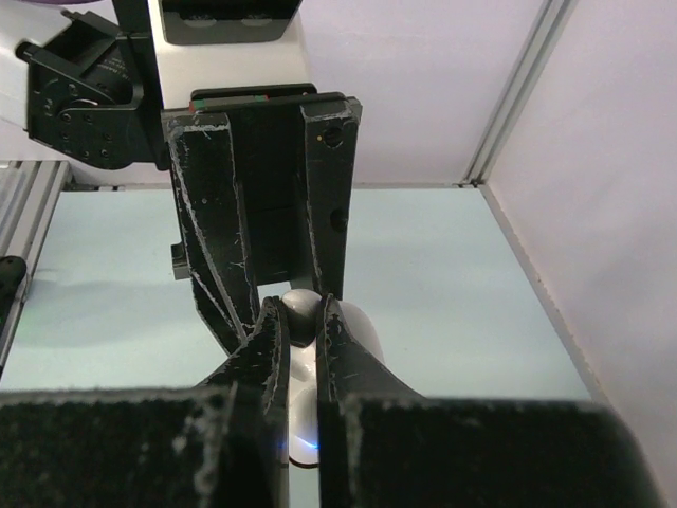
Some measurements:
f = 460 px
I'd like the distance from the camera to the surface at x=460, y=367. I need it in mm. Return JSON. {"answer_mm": 590}
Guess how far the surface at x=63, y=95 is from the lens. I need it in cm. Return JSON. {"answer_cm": 23.3}
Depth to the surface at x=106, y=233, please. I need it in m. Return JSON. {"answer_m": 0.639}
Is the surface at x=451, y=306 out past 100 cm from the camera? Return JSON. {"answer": false}
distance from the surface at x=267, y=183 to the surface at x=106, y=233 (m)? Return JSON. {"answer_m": 0.548}
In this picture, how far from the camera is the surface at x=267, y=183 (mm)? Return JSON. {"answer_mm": 186}
